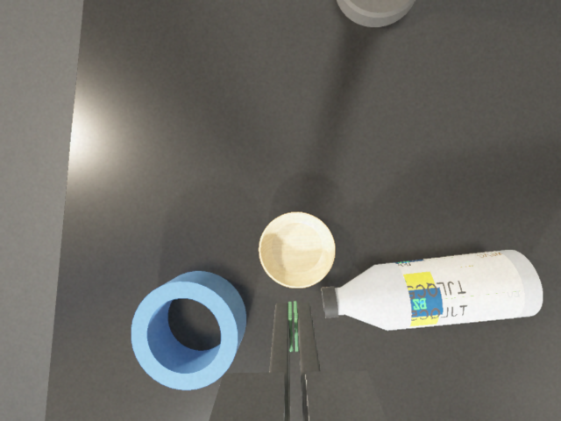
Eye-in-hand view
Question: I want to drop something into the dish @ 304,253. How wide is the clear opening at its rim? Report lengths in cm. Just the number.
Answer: 8

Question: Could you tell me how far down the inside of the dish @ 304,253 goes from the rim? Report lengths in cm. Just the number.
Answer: 2

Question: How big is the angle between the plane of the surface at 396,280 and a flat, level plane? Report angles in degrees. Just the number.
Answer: 43

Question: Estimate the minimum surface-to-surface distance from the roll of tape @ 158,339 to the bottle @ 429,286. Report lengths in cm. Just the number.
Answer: 9

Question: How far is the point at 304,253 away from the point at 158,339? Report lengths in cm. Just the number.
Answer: 18

